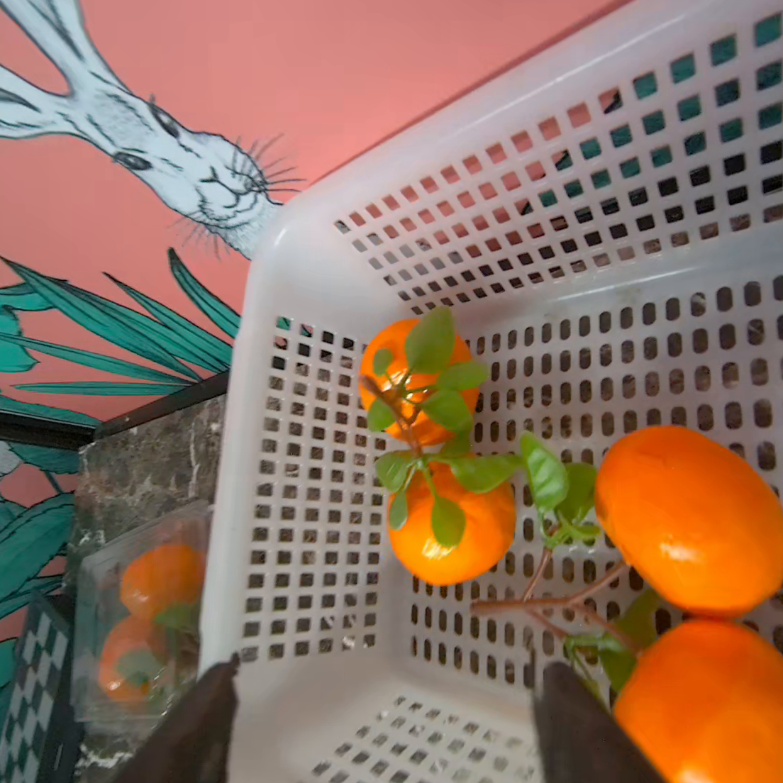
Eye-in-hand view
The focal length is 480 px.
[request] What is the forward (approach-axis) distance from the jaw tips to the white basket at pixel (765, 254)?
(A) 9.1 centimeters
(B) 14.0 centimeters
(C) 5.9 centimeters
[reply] B
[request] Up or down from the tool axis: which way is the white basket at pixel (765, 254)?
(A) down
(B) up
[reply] B
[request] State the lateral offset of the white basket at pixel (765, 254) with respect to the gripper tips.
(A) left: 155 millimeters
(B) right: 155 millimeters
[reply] B
